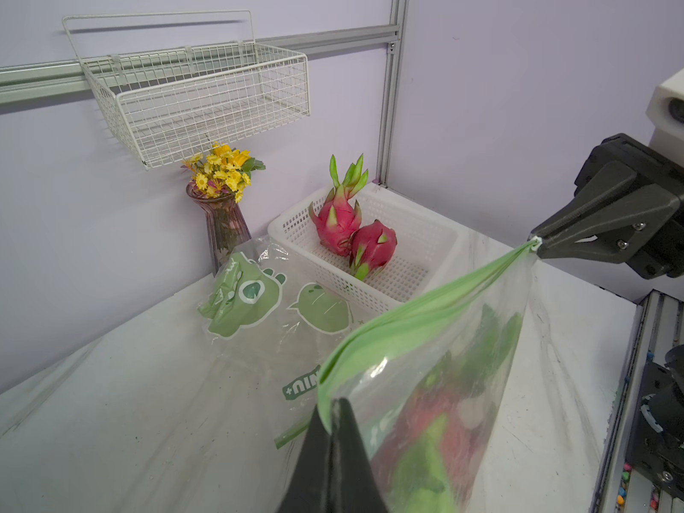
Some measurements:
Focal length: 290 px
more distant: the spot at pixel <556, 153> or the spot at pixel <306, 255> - the spot at pixel <556, 153>
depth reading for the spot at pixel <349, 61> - 700 mm
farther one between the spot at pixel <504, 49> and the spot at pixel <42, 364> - the spot at pixel <504, 49>
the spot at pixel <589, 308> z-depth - 609 mm
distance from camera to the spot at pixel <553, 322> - 578 mm
